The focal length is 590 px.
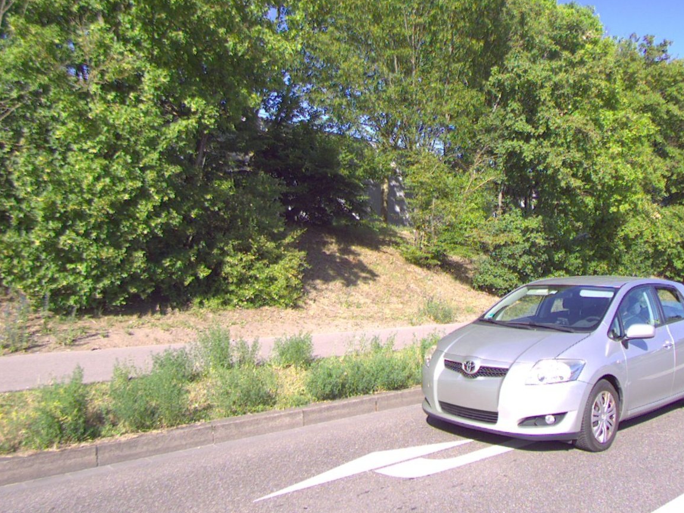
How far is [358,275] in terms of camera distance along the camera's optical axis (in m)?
15.2

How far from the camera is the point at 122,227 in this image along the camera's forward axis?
9514mm

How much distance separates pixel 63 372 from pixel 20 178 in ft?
11.9

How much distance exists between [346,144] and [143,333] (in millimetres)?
9118

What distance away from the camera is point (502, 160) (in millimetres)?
17440

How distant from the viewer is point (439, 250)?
57.4 ft

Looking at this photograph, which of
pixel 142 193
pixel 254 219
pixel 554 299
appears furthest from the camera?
pixel 254 219

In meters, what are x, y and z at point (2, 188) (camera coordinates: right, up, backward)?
(-5.32, 1.03, -9.34)

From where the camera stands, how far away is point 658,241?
21.6 m

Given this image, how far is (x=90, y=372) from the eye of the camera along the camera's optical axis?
6997mm

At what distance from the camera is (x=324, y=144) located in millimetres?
15233

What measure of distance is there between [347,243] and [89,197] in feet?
29.4

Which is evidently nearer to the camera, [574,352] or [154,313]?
[574,352]

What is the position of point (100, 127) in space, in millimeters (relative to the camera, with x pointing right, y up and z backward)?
(-3716, 1915, -9167)

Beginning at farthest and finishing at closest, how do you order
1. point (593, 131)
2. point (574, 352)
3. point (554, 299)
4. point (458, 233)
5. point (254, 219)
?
point (458, 233), point (593, 131), point (254, 219), point (554, 299), point (574, 352)

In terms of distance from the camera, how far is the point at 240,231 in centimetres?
1211

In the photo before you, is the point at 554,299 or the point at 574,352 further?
the point at 554,299

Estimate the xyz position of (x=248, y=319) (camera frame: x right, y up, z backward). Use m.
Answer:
(-1.73, -1.13, -10.94)

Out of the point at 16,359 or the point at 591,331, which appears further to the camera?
the point at 16,359

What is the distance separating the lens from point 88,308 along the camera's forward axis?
989 centimetres

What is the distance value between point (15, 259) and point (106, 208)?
4.84 ft

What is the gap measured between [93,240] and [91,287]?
29.2 inches

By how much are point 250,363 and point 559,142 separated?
45.4 ft
